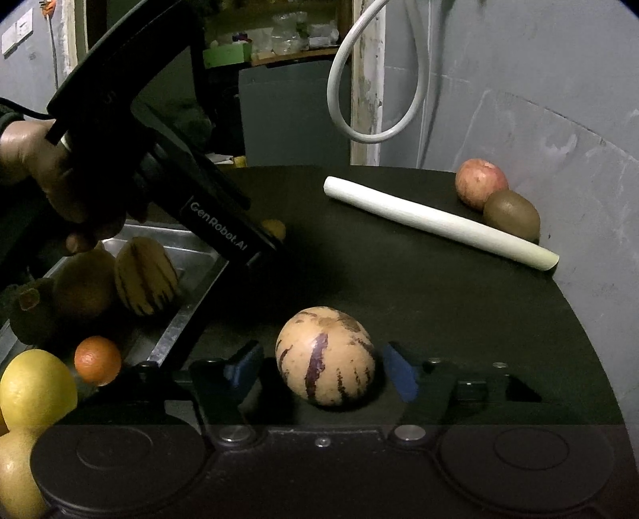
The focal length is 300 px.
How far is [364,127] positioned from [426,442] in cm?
66.8

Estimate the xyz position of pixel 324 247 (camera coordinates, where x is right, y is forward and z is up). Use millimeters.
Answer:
(1, 257, 23)

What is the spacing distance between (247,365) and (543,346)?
0.659 feet

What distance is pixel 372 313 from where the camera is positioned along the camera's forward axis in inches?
7.92

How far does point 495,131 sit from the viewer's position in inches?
12.00

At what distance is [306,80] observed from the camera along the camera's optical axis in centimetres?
83.2

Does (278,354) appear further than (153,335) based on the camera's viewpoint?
No

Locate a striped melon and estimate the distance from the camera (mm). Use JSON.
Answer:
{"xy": [146, 275], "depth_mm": 174}

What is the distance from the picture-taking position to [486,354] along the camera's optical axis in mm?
171

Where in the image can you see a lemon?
(36, 391)

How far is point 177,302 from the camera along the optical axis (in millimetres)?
208

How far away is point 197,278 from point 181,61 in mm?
1845

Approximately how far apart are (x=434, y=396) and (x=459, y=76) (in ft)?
1.629

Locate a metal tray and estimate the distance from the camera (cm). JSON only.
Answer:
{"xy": [176, 319], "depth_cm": 17.7}

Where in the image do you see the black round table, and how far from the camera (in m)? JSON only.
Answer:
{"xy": [439, 304], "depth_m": 0.206}

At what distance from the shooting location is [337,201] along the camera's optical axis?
0.316m

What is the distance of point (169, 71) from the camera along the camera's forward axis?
128.5 centimetres

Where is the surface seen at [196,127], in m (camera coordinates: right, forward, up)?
(-0.663, 1.317, 0.761)

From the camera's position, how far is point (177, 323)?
0.575 feet

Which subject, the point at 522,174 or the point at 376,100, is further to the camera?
the point at 376,100

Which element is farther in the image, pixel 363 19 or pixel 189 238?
pixel 363 19
